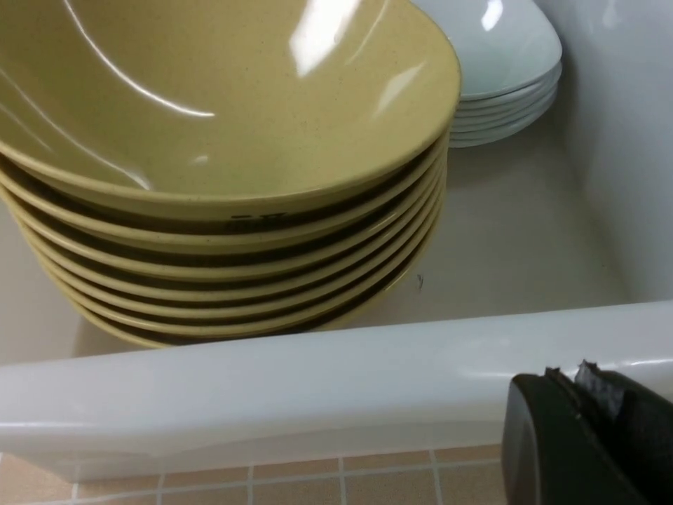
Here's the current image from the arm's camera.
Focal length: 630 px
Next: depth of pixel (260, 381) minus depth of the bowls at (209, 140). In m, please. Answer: roughly -0.15 m
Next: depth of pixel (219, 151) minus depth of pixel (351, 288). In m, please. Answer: roughly 0.08 m
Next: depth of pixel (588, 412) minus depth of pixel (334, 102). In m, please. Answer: roughly -0.25 m
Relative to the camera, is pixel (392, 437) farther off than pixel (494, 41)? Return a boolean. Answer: false
